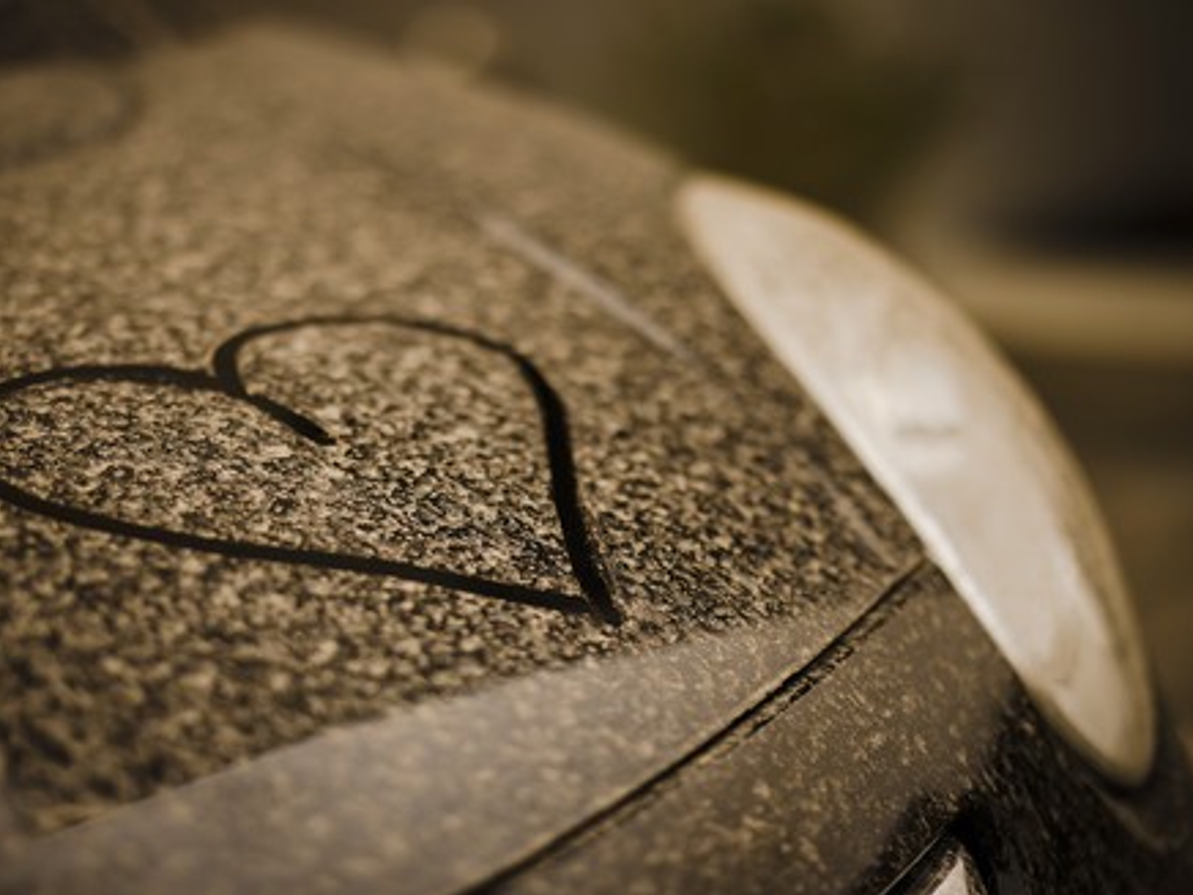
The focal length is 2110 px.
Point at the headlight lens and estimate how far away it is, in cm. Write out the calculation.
Pixel: (945, 452)
Opposite edges: (720, 179), (1153, 754)
Span in the image = √((1153 - 720)² + (754 - 179)²) = 720 px
Actual span ≈ 44.3 cm
Depth = focal length × actual span / span in the image = 2110 × 44.3 / 720 = 129.8 cm
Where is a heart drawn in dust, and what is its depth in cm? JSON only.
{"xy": [313, 436], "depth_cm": 110.8}
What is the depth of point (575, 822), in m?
0.967
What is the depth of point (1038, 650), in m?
1.194
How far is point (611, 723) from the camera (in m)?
1.004
